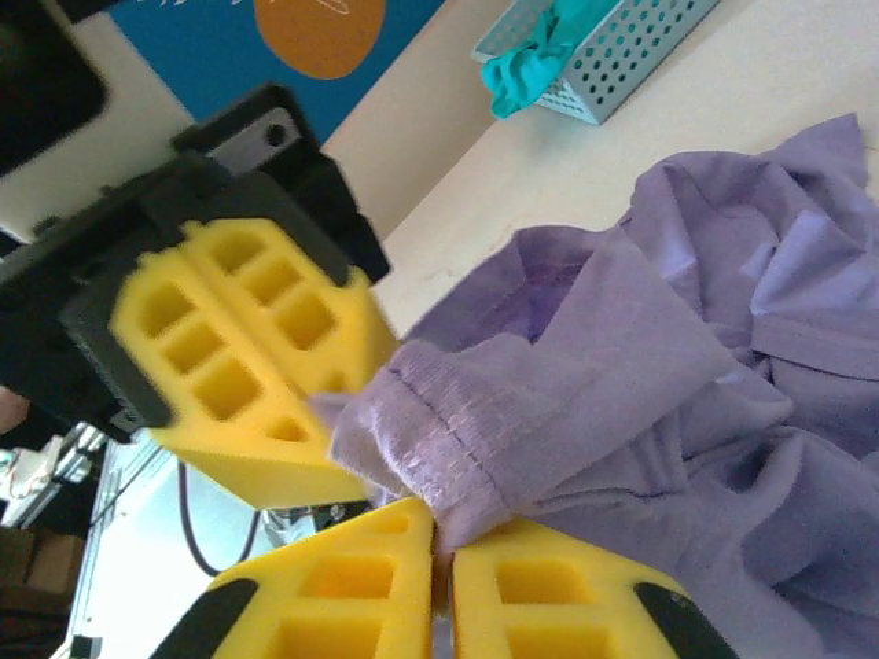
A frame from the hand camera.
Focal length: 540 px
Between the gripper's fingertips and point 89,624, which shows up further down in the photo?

Point 89,624.

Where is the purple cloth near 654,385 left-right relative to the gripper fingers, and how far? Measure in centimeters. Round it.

Right by 4 centimeters.

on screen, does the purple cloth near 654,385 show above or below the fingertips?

Above.

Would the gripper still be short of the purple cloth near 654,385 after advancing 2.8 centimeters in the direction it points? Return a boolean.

False

